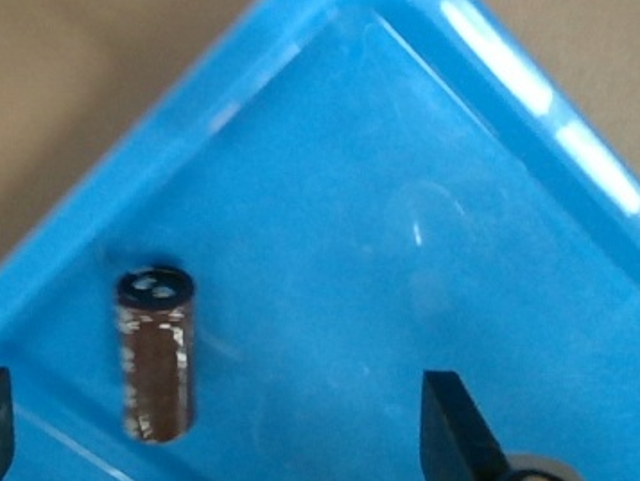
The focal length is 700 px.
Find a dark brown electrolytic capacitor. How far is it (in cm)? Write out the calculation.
Position in the image: (156, 354)
Edge pixels: (155, 266), (155, 442)
Apparent size = 442 - 266 = 176 px
Real size ≈ 6.7 cm
Distance = focal length * real size / apparent size = 700 * 6.7 / 176 = 26.6 cm
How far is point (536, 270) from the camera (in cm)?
26.7
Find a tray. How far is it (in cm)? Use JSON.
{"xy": [486, 228], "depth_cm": 26.0}
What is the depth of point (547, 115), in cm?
21.2
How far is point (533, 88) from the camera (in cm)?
20.8
